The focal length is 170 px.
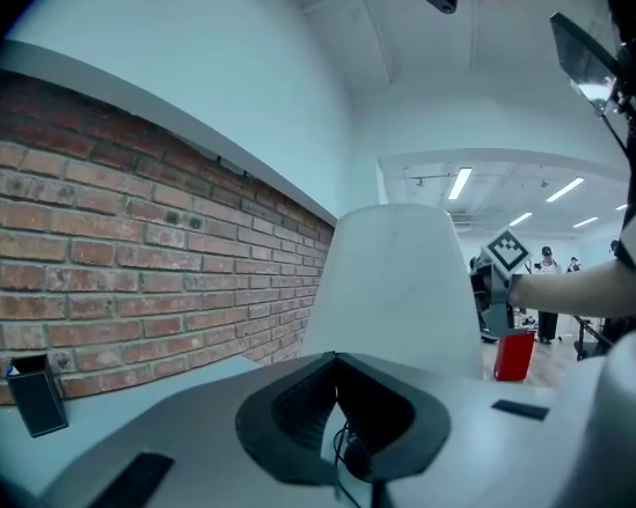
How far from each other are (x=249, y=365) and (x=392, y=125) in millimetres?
2077

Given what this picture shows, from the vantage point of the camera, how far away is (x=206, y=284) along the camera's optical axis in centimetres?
50.5

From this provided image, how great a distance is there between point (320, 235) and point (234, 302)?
0.734m

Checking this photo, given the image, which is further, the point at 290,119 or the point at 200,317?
the point at 290,119

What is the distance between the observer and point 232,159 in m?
0.525

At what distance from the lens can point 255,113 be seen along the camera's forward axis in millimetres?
510

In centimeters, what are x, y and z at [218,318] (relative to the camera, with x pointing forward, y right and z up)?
(52.4, -33.5, -21.1)

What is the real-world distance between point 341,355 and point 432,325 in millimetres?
79

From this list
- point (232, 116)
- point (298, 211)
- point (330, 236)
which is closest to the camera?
point (232, 116)

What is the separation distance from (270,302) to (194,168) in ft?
1.921

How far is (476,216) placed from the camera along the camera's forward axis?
453.6cm

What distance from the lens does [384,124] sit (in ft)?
4.737

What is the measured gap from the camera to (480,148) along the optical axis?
1.036 meters

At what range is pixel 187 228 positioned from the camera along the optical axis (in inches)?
18.11

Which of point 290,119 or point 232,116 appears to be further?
point 290,119

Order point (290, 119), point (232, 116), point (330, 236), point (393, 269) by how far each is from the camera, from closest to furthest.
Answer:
point (393, 269), point (232, 116), point (290, 119), point (330, 236)

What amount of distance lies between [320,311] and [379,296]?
0.059m

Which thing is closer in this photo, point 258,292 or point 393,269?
point 393,269

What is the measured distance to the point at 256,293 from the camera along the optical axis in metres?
0.685

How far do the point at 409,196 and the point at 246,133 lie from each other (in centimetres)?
434.2

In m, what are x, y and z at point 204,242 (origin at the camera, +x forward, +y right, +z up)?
(0.509, -0.358, 0.040)

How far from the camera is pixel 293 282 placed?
90.1 centimetres

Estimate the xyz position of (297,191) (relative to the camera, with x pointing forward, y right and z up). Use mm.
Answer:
(763, -95, 279)
